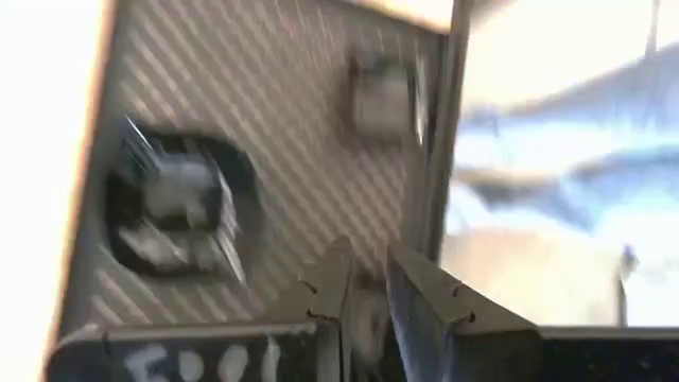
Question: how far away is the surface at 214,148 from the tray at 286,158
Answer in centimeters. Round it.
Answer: 5 centimeters

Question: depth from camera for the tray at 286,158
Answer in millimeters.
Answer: 240 millimeters

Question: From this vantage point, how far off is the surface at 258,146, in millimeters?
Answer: 233 millimeters

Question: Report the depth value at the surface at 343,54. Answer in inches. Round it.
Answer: 10 inches

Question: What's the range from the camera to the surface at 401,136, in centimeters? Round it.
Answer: 27 centimeters

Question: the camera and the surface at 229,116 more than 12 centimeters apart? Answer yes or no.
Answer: yes

